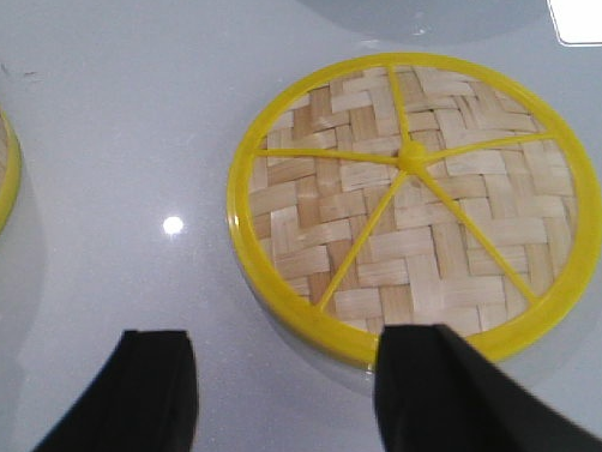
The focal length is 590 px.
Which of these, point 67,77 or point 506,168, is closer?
point 506,168

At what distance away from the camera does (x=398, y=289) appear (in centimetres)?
31.7

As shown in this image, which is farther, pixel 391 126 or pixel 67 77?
pixel 67 77

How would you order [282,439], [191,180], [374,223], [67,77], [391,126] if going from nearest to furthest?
[282,439], [374,223], [391,126], [191,180], [67,77]

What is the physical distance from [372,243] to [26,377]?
0.21m

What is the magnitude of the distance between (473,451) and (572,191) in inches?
12.01

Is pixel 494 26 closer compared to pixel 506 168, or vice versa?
pixel 506 168

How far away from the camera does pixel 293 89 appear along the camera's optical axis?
40.1 cm

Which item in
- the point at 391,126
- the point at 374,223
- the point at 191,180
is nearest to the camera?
the point at 374,223

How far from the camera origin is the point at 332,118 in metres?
0.38

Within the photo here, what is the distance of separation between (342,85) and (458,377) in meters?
0.32

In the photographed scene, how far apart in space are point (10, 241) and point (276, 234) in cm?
17.4

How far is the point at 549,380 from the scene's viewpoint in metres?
0.32

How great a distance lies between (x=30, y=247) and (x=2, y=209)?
3.1cm

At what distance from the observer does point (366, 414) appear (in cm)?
31.3

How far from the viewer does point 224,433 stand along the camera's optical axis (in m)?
0.31

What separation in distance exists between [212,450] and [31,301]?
0.466 ft

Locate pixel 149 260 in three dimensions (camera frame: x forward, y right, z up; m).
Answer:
(0.361, -0.094, -0.021)

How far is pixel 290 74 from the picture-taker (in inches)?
17.10

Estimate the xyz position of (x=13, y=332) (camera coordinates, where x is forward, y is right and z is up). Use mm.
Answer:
(340, -167, -62)

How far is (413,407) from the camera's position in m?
0.09

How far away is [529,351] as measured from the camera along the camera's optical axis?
1.077 ft

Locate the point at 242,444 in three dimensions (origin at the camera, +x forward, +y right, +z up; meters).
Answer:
(0.307, -0.030, -0.112)
